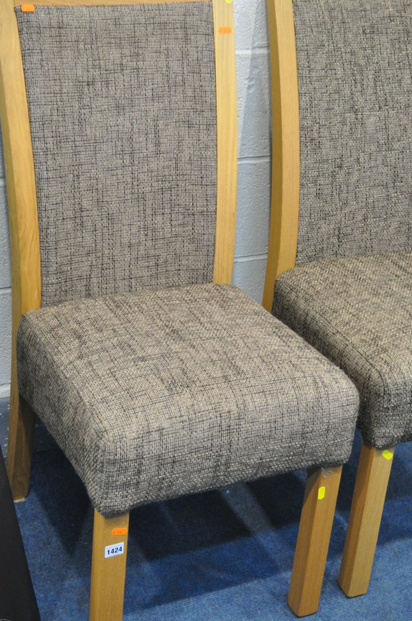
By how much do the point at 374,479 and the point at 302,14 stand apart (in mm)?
785

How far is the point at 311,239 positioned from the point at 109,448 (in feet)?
2.07

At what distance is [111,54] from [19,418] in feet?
2.05

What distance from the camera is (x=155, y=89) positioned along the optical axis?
4.36 feet

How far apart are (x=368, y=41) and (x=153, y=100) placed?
0.42 meters

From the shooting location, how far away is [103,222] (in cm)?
134

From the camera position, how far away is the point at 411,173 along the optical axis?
60.8 inches

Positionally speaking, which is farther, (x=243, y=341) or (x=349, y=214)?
(x=349, y=214)

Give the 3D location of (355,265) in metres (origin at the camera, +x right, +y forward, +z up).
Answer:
(0.27, 1.51, 0.08)

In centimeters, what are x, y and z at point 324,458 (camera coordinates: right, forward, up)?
(17, 121, -22)

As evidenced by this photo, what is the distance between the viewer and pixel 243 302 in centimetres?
137

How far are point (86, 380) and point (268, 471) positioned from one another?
0.29m

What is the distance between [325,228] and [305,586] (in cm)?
62

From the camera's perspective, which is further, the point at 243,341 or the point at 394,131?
the point at 394,131

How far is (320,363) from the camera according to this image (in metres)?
1.22

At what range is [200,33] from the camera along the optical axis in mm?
1348

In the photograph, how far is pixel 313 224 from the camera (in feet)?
4.90

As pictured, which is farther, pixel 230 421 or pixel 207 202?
pixel 207 202

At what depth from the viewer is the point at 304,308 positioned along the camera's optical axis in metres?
1.40

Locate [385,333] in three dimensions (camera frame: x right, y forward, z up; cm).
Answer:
(28, 130, -4)

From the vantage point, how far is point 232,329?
1.27 metres
